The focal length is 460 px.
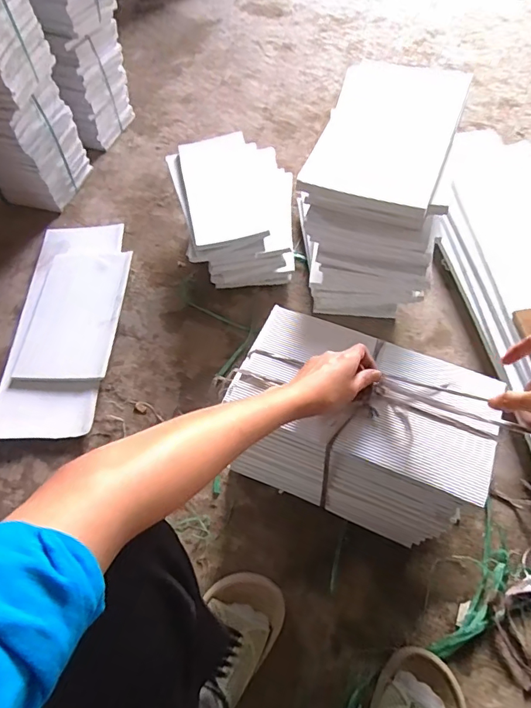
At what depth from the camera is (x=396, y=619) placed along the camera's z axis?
590 mm

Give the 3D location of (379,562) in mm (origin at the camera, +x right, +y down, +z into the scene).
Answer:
(157, 290, 625)

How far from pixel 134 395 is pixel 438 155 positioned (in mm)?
572

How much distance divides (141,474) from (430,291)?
2.426 feet

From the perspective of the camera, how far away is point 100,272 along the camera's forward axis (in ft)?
2.876

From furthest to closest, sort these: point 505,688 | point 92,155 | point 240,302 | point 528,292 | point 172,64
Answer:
point 172,64 → point 92,155 → point 240,302 → point 528,292 → point 505,688

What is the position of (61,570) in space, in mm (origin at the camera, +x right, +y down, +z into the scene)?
(-94, 100, 204)

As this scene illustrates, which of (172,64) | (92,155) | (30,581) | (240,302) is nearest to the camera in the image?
(30,581)

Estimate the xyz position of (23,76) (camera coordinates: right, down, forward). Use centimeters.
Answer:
(-43.5, -49.6, 82.8)

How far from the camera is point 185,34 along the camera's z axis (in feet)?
4.819

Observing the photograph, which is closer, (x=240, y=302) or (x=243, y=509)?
(x=243, y=509)

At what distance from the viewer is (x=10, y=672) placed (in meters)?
0.175

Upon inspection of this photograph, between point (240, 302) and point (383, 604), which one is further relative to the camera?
point (240, 302)

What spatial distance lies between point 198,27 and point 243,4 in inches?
7.66

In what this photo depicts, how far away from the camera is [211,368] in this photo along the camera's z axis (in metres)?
0.783

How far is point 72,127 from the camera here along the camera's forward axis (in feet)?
3.222

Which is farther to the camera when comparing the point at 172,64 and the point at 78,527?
the point at 172,64

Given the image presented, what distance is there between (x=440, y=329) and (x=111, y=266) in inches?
24.84

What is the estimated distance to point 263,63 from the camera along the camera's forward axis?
52.27 inches

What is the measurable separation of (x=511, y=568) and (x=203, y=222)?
0.706 metres

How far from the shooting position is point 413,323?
0.835m

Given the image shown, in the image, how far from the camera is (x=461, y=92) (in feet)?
2.059

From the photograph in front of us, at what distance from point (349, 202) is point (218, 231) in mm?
293
